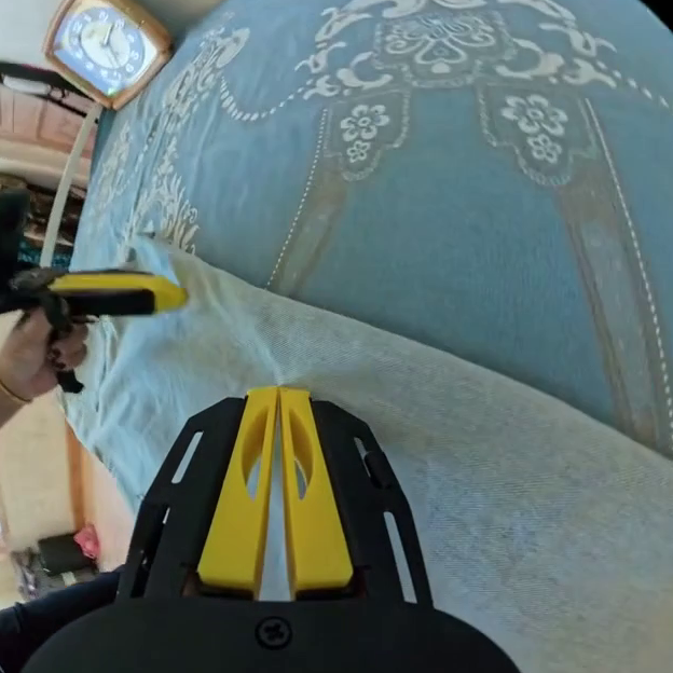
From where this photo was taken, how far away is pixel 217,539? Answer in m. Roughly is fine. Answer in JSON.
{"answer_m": 0.05}
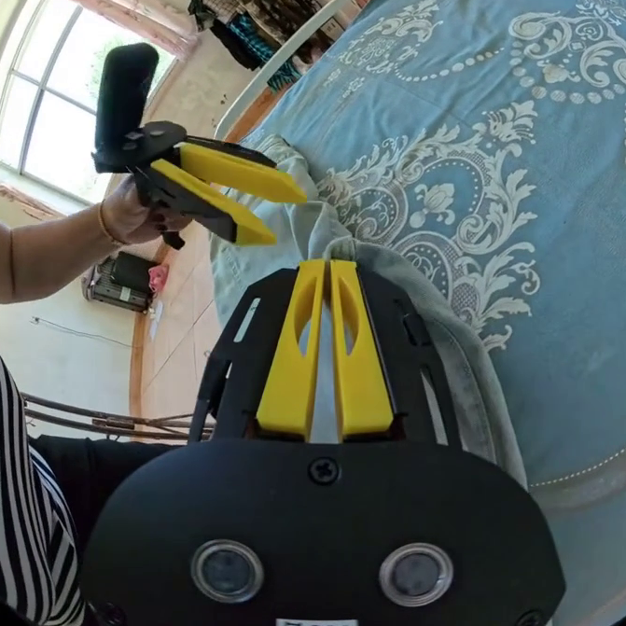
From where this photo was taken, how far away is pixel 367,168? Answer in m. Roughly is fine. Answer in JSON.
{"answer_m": 0.36}
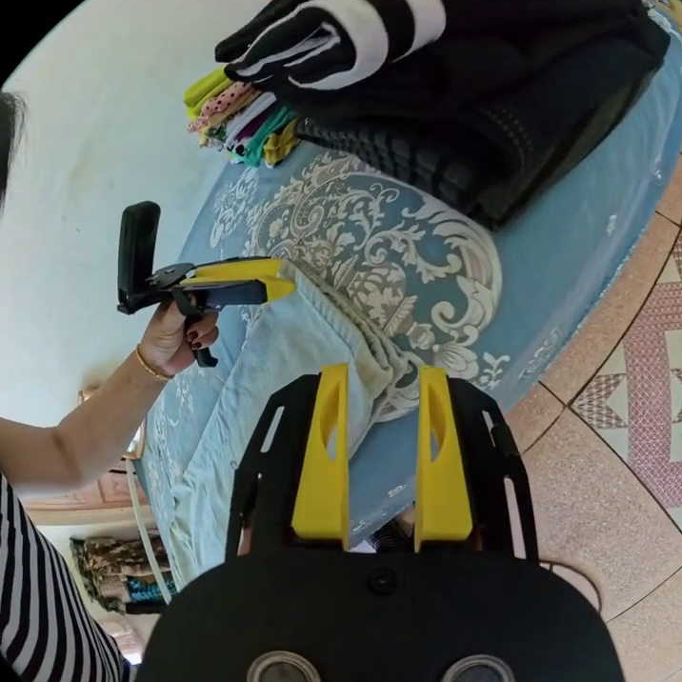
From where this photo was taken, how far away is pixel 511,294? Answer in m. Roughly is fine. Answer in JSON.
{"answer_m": 0.23}
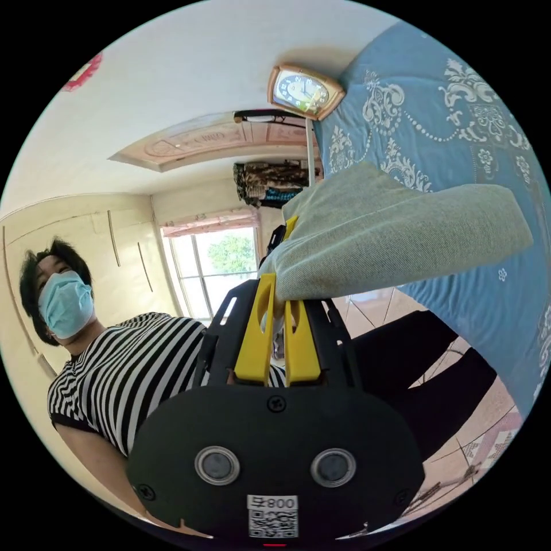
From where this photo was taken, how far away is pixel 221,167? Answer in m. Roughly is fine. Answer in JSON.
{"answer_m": 2.48}
